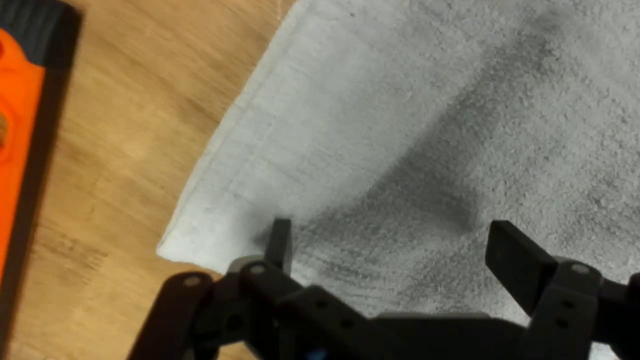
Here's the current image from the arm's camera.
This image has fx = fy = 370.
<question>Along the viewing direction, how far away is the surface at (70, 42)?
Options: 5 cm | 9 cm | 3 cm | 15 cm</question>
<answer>15 cm</answer>
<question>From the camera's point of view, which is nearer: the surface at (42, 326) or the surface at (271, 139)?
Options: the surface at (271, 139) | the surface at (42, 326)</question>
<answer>the surface at (271, 139)</answer>
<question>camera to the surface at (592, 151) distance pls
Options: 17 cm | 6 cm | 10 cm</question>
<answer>17 cm</answer>
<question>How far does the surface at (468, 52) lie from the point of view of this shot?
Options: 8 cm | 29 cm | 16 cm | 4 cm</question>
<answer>16 cm</answer>
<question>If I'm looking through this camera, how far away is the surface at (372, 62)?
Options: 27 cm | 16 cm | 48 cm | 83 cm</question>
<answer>16 cm</answer>
